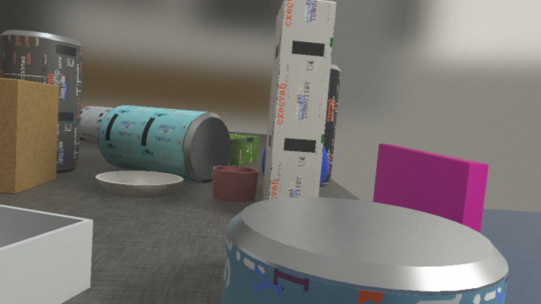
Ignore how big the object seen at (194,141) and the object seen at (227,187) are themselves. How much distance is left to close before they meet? About 3 centimetres.
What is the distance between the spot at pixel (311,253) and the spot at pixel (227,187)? About 21 centimetres.
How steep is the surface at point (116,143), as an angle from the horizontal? About 84°.
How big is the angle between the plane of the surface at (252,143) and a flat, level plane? About 90°.
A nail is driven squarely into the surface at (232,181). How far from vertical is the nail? About 89°.
